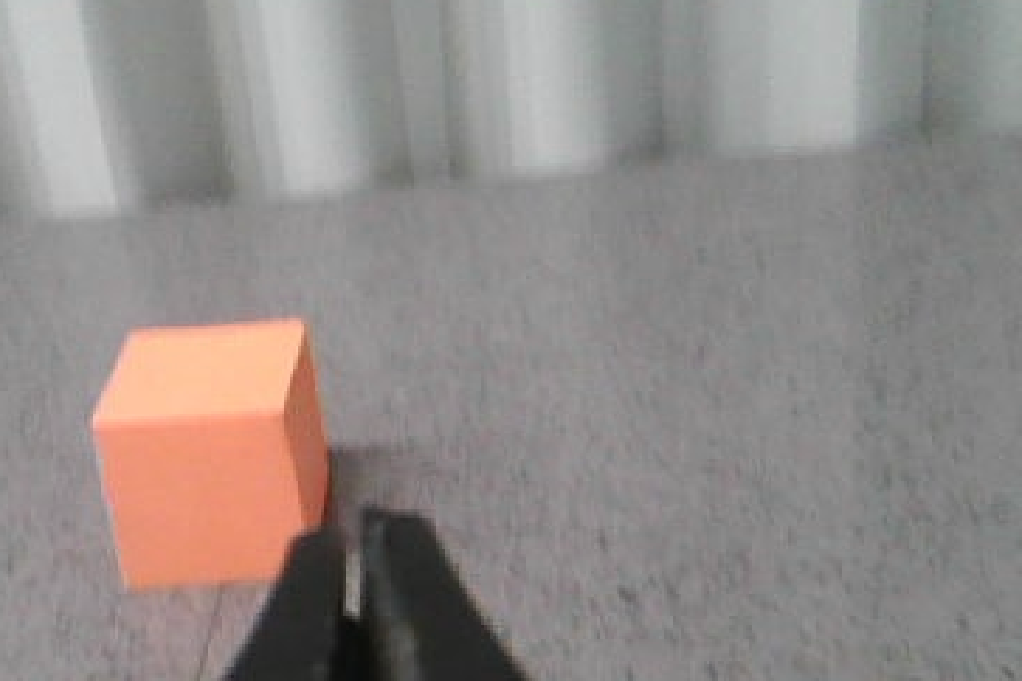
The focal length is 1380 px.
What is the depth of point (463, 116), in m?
0.752
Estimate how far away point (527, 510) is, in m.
0.454
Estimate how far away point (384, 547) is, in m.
0.108
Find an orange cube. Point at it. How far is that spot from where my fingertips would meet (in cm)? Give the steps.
Where the fingertips would meet: pixel (372, 626), depth ≈ 11.7 cm
Orange cube: pixel (209, 454), depth ≈ 41.9 cm
Ahead = object depth − fingertip depth = 41.9 − 11.7 = 30.2 cm
Right of the fingertips ≈ -4.2 cm
Down from the fingertips ≈ 3.1 cm
Total distance = √(ahead² + right² + down²) = √(30.2² + (-4.2)² + 3.1²) = 30.6 cm
